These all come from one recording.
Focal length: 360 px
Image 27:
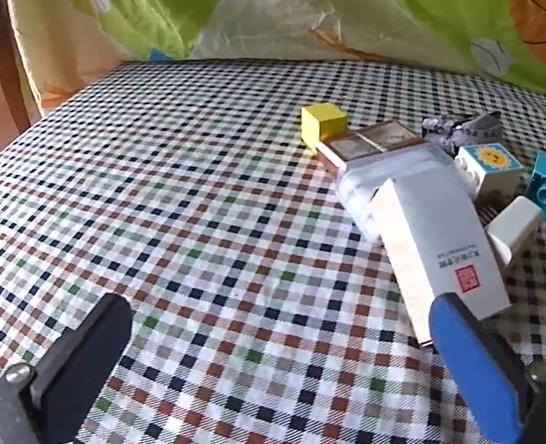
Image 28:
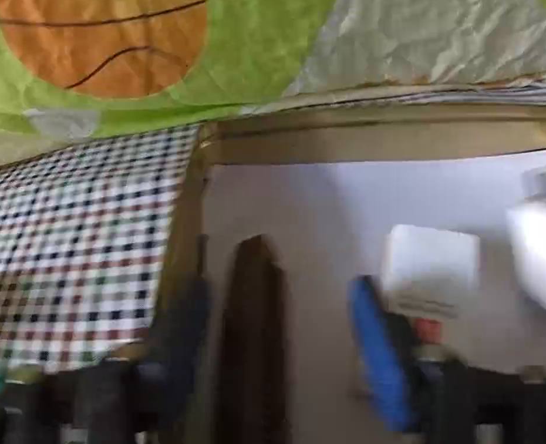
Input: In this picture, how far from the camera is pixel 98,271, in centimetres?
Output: 19.4
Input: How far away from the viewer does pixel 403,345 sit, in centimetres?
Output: 8.4
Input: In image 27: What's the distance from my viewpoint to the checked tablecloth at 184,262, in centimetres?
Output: 19.8
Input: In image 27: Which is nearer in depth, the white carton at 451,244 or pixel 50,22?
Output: white carton at 451,244
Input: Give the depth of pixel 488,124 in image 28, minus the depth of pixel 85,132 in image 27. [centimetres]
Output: -10.6
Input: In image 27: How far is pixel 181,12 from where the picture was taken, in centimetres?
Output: 36.3
